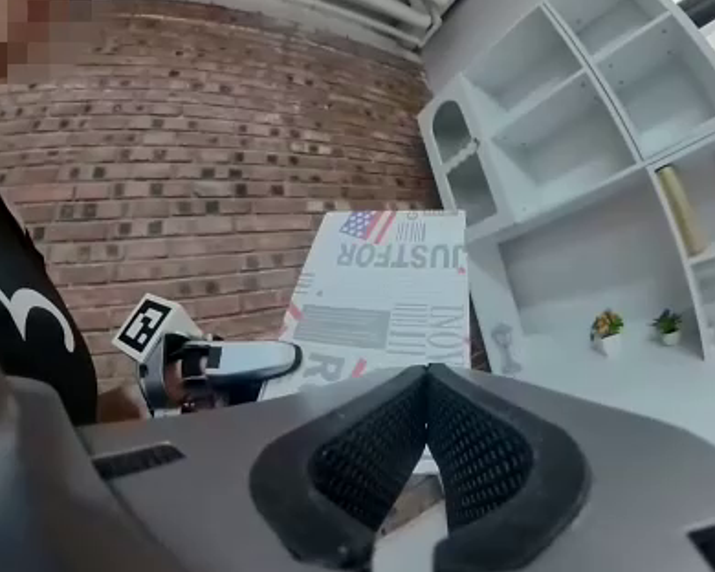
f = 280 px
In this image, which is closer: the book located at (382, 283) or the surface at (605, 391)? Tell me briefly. The book located at (382, 283) is nearer the lens.
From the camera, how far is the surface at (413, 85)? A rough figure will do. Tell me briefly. Roughly 130 cm.
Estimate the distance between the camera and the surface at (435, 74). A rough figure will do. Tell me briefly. That's 131 cm.
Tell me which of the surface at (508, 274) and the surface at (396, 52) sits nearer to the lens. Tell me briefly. The surface at (508, 274) sits closer.
